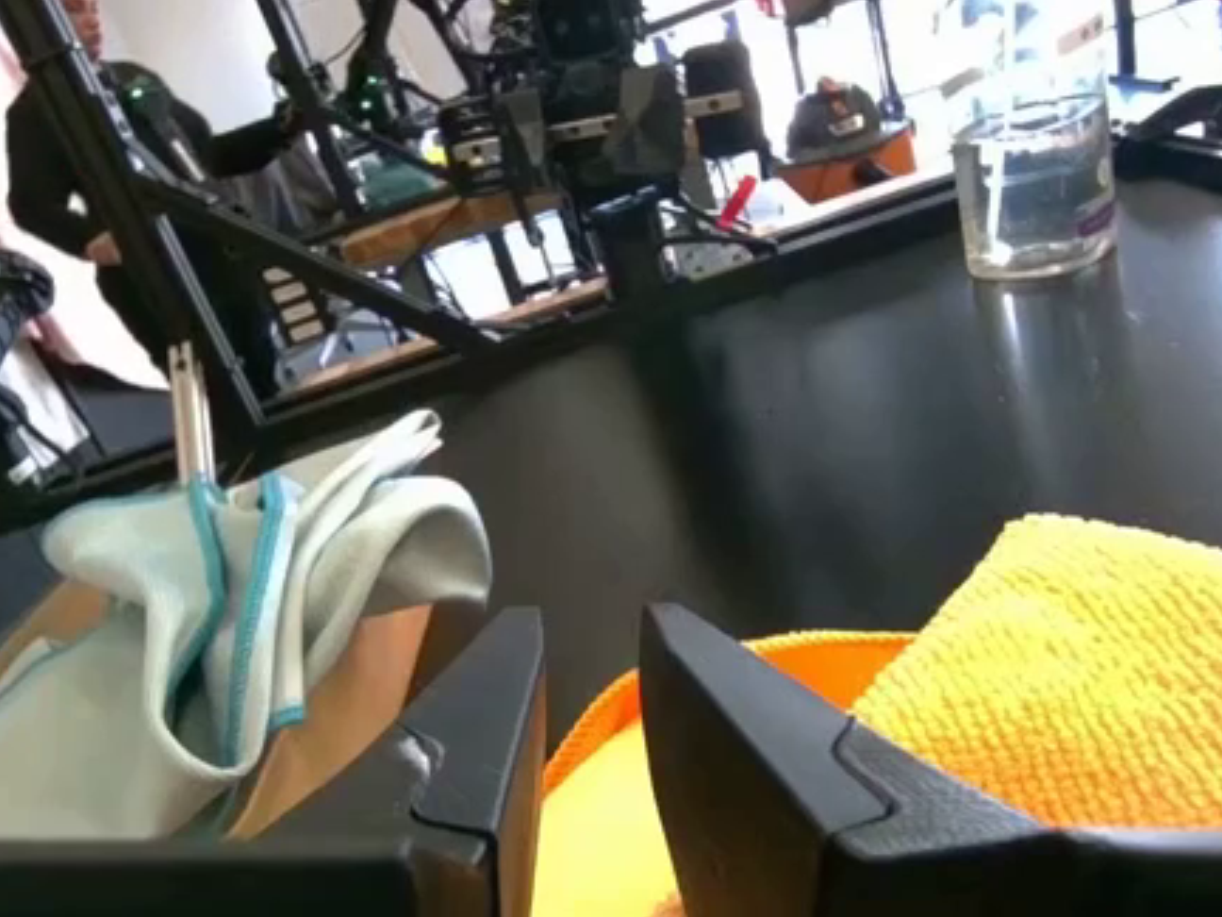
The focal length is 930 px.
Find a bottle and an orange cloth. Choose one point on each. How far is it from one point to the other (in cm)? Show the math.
Bottle: at (1022, 38), depth ≈ 49.8 cm
Orange cloth: at (1147, 683), depth ≈ 10.9 cm
Offset across the image ≈ 33.8 cm
Depth offset = 49.8 - 10.9 = 38.9 cm
Straight-line distance = √(offset across the image² + depth offset²) = √(33.8² + 38.9²) = 51.5 cm
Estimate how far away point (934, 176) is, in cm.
74.2
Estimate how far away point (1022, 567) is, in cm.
12.8
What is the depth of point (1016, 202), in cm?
53.4
